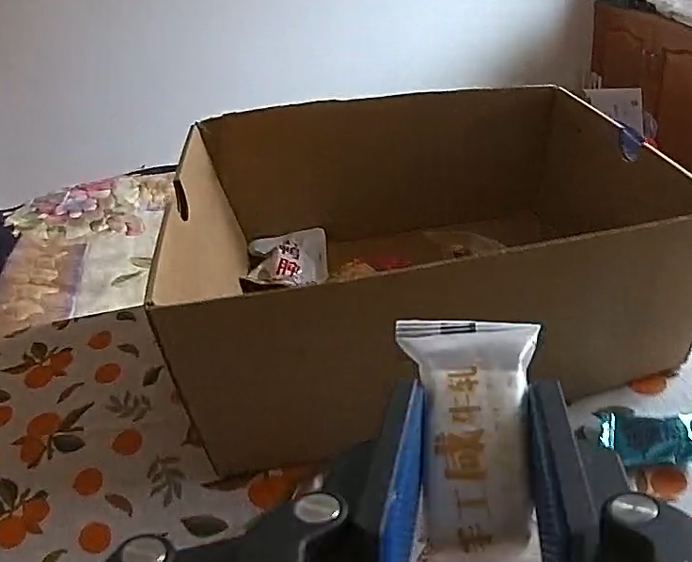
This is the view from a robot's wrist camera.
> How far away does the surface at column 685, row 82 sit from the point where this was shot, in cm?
158.2 cm
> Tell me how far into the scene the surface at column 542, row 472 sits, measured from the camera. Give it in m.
0.089 m
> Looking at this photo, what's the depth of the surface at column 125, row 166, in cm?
205.1 cm
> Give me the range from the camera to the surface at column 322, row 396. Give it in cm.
28.1 cm
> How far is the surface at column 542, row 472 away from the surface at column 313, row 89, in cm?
207.3 cm
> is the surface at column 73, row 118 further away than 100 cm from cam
Yes
